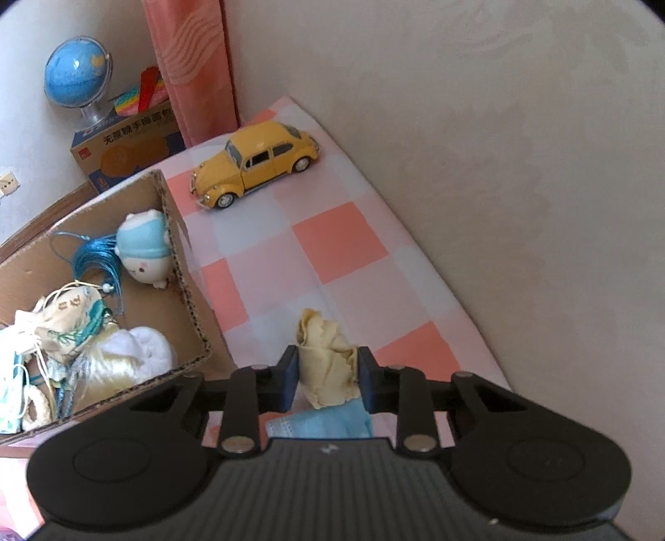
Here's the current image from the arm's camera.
Range to the yellow toy car located at column 254, row 165? [cm]
Answer:
Its depth is about 23.4 cm.
For my depth test, please say which of the spot at pixel column 373, row 192 and the cardboard box located at column 183, row 287 is the farther object.
Answer:
That would be the spot at pixel column 373, row 192.
How far into the scene is the spot at pixel column 351, row 349, counting from the camera? [cm]
Answer:
I'd say 14.2 cm.
What's the camera's distance to the spot at pixel column 182, row 439? [cm]
Answer:
It's about 5.8 cm away.
Can you tell if the spot at pixel column 97, row 261 is closer to the camera than the spot at pixel column 184, row 124?
Answer:
Yes.
How far away from the viewer does the spot at pixel column 467, row 178 sit? [cm]
Answer:
The camera is 16.4 cm from the spot at pixel column 467, row 178.
How far is the spot at pixel column 197, row 410 from me, looking through this camera? [cm]
Answer:
The camera is 7.7 cm from the spot at pixel column 197, row 410.
